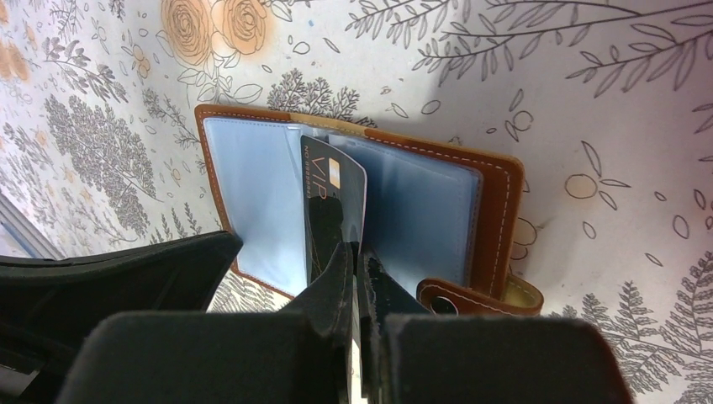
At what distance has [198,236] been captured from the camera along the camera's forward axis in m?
0.194

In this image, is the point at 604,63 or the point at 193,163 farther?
the point at 193,163

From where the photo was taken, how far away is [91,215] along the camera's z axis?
0.334 meters

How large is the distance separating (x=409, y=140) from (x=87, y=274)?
14.1 centimetres

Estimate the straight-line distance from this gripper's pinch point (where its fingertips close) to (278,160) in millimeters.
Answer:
57

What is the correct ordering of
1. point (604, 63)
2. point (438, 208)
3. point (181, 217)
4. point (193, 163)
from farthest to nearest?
point (181, 217) → point (193, 163) → point (438, 208) → point (604, 63)

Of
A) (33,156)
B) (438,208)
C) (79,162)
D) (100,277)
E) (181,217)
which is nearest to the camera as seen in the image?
(438,208)

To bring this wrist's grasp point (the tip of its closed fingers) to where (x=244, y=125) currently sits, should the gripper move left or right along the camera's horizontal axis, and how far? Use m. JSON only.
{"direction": "left", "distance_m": 0.053}

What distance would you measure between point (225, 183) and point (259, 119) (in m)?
0.043

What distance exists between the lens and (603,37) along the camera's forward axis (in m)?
0.094

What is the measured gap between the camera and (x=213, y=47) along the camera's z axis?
0.565ft

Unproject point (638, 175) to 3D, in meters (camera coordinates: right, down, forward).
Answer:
(0.078, -0.009, 0.101)

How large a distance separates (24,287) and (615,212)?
20.4cm

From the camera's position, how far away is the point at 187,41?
0.593 ft

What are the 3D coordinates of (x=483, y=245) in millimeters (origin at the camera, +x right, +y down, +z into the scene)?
(41, 13, 122)

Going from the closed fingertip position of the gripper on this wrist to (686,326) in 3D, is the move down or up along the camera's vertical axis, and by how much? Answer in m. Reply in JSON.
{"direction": "down", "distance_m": 0.018}

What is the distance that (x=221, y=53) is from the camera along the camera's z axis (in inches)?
6.72

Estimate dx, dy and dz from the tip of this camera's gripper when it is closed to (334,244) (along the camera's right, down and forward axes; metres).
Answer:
(-0.011, -0.001, 0.011)

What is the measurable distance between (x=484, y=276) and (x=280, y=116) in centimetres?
10.9

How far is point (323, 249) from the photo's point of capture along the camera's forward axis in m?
0.167

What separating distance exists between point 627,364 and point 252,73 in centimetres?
18.5

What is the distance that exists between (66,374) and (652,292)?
208 millimetres

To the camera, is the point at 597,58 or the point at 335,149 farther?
the point at 335,149

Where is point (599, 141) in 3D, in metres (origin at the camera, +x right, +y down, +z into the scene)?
(0.068, -0.018, 0.103)

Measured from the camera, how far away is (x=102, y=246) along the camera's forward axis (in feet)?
1.141

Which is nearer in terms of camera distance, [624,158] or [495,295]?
[624,158]

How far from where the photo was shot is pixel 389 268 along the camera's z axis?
5.73 inches
